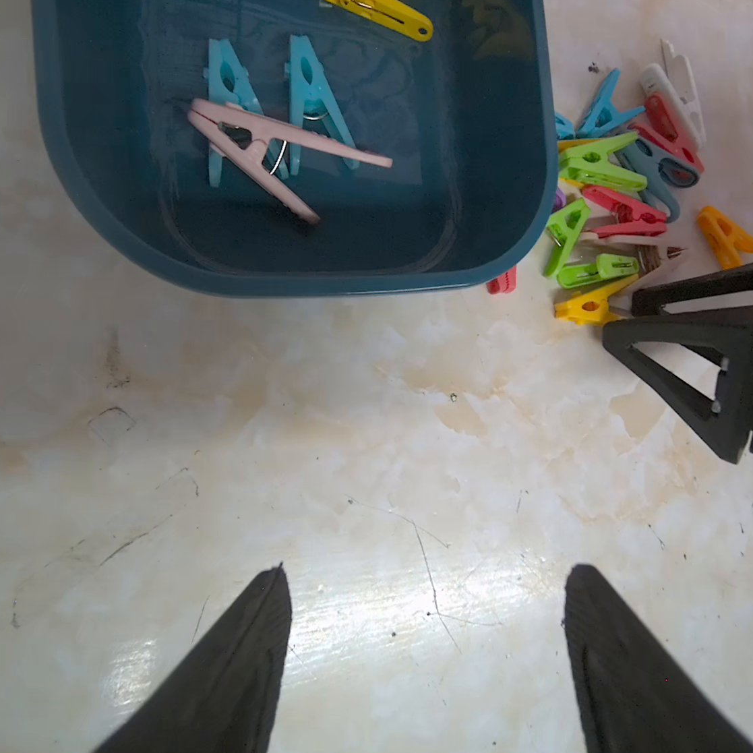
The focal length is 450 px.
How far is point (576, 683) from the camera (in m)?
0.09
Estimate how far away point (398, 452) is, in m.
0.21
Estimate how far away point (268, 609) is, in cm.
8.6
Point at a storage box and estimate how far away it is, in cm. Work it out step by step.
Pixel: (300, 283)
Edges: (40, 125), (554, 125)
Size in the image = 554 - 40 = 514 px
Actual size ≈ 16.1 cm
Distance = focal length · actual size / size in the image = 450 · 16.1 / 514 = 14.1 cm
